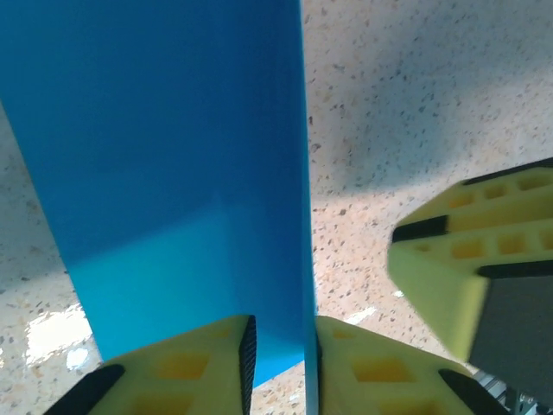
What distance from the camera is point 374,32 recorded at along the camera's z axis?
0.151 m

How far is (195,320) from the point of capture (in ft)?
0.451

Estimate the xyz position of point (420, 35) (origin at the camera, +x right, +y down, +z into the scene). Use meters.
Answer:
(0.071, -0.085, 0.165)

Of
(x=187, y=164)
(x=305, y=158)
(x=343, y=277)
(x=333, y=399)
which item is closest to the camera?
(x=333, y=399)

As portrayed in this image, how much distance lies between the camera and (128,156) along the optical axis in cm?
11.2

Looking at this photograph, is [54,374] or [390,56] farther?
[390,56]

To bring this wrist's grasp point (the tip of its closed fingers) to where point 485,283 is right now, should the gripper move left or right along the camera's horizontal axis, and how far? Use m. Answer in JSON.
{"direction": "right", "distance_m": 0.056}

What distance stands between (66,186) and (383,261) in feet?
0.514

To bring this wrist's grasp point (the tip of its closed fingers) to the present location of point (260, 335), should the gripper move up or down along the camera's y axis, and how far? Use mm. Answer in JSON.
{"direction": "down", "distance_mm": 25}

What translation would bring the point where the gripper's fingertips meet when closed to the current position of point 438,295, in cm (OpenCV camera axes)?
(5.0, -0.6, 1.3)

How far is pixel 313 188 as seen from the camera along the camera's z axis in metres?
0.153

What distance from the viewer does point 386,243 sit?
0.614ft

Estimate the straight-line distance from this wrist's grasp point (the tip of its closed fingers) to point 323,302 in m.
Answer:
0.085

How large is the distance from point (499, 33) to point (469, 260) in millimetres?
170

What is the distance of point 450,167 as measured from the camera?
201 mm

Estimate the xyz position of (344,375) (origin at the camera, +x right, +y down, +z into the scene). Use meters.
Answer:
(0.012, 0.030, 0.060)

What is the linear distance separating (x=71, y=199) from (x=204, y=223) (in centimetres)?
4.5

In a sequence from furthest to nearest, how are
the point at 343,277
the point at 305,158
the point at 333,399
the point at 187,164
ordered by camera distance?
the point at 343,277 → the point at 305,158 → the point at 187,164 → the point at 333,399

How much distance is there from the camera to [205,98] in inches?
4.73

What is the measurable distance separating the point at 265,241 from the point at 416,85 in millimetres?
112

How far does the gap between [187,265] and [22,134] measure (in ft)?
0.224

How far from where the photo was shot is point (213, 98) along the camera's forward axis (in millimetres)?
122

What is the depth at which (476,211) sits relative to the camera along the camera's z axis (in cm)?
11.9

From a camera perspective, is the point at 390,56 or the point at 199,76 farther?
the point at 390,56

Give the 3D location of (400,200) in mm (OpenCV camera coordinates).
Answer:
(68, -4, 185)

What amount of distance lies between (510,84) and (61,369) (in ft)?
0.918

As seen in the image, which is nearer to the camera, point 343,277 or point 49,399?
point 49,399
